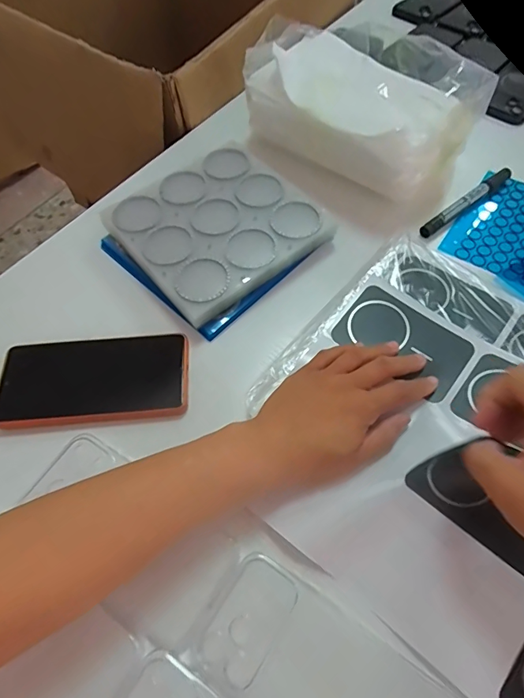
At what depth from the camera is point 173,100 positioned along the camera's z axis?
1.756 ft

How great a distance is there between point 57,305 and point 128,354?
0.491 ft

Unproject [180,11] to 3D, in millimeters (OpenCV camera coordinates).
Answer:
(-191, -795, 1022)

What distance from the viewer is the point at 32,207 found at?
1688 millimetres

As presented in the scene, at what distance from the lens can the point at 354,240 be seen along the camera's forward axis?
1.521 feet

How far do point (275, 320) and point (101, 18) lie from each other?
3.005ft

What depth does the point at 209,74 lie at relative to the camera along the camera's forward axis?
552 mm

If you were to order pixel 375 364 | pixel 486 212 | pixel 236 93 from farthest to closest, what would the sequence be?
pixel 236 93
pixel 486 212
pixel 375 364

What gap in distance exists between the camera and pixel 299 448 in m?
0.296

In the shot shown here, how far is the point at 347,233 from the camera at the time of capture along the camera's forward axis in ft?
1.523

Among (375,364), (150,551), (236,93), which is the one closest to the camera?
(150,551)

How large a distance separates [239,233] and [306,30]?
29.5 centimetres

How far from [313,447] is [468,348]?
178 millimetres

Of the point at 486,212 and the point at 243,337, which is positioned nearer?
the point at 243,337

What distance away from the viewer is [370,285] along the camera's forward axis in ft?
1.340

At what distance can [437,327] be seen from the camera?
1.277ft

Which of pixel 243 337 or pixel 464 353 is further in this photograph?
pixel 243 337

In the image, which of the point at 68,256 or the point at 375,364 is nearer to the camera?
the point at 375,364

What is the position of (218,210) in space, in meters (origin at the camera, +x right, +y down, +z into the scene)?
(-0.045, -0.143, 0.449)

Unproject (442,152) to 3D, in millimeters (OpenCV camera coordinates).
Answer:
(186, -202, 447)

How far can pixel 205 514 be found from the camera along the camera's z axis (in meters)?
0.282

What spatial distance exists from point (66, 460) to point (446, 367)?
32.2cm

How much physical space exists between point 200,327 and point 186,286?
4.0 cm
